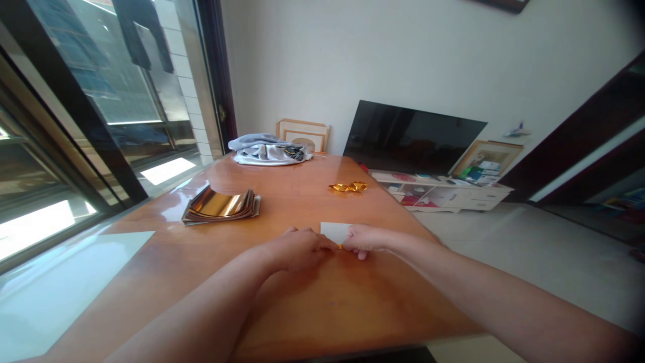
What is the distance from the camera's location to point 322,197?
578mm

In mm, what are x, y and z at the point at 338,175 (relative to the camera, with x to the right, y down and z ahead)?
(75, -75, 825)

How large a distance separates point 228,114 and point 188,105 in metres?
0.258

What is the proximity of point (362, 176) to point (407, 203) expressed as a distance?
54.46 inches

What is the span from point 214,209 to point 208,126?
4.037 ft

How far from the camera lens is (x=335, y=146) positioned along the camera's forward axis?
1556mm

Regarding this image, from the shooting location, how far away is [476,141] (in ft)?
5.730

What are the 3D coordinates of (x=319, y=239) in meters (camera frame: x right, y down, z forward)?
(-0.008, 0.127, 0.287)

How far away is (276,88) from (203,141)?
86.2cm

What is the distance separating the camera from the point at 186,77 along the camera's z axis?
1.008 meters

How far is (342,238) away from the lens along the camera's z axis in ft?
1.300

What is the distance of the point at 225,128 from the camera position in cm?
121.6

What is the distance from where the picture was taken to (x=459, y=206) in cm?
199.0

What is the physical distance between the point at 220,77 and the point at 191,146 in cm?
227.2

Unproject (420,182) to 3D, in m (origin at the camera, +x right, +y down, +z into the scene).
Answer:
(1.033, -0.054, 1.719)

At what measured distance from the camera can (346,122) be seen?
1.386m

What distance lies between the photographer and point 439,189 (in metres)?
1.799
